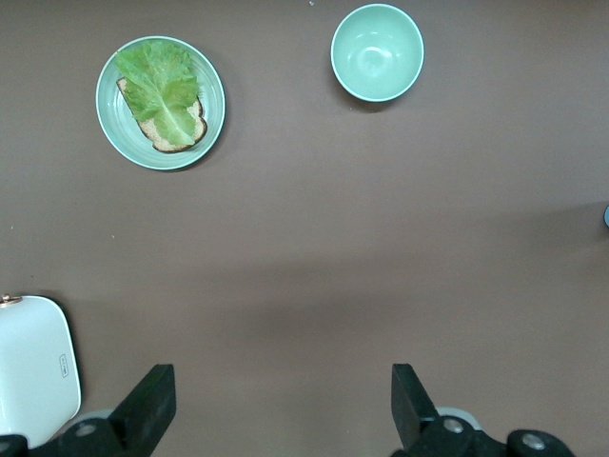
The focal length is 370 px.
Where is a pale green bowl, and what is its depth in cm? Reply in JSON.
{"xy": [377, 42], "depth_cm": 56.1}
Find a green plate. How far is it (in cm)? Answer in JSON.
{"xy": [119, 126], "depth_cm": 58.0}
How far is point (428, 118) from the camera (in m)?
0.594
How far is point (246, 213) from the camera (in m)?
0.615
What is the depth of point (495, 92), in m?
0.589
